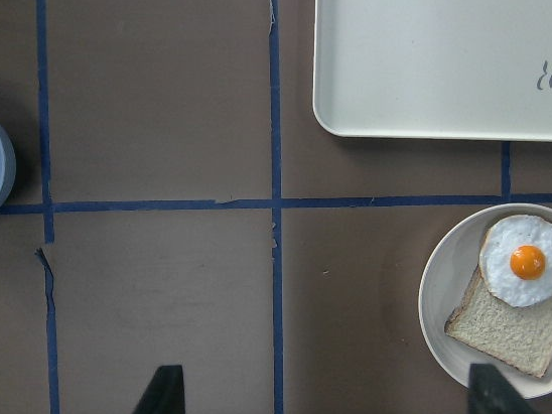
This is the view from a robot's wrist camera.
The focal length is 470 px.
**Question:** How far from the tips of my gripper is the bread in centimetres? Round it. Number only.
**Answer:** 40

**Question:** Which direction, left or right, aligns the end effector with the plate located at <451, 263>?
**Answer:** right

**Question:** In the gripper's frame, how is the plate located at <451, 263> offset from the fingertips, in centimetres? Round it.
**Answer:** right 16, down 3, forward 33

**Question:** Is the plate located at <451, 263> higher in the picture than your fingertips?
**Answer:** yes

